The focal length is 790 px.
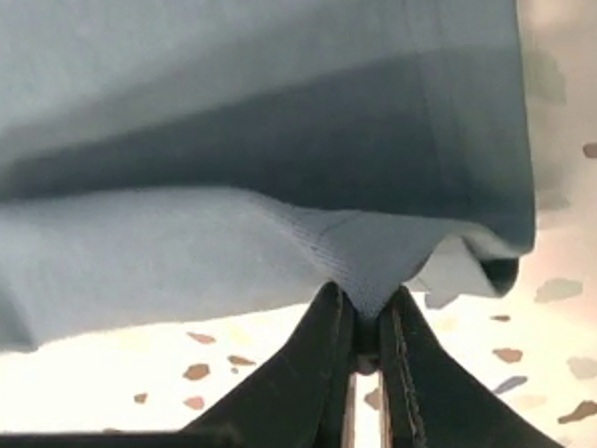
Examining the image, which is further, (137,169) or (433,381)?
(137,169)

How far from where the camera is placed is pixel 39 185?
0.216 metres

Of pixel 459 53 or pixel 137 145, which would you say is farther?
pixel 137 145

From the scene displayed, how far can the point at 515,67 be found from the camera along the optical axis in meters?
0.173

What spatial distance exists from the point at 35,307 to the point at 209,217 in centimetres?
6.7

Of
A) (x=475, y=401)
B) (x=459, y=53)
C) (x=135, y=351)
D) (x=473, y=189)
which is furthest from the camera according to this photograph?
(x=135, y=351)

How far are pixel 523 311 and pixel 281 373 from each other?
0.163 m

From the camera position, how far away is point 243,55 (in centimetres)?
18.0

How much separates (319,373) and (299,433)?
0.019m

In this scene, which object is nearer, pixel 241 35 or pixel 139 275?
pixel 241 35

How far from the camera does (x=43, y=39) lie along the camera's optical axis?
18.4 centimetres

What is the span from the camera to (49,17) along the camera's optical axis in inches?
7.06

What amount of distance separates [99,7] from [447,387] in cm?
12.4

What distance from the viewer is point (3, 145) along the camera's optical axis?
208 mm

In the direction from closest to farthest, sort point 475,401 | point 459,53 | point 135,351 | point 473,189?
1. point 475,401
2. point 459,53
3. point 473,189
4. point 135,351

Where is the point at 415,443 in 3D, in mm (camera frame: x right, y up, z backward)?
(11, -20, -73)

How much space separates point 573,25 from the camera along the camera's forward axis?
0.539 ft

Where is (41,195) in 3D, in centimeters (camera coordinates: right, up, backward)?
(-6.8, 0.8, -21.8)

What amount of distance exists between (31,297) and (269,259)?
7.3 centimetres

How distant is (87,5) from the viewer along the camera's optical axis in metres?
0.176

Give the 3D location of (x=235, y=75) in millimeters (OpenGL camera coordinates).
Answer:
(-14, 35, -185)

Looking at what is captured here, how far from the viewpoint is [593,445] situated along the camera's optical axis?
0.108 ft

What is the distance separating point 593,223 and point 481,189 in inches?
1.44
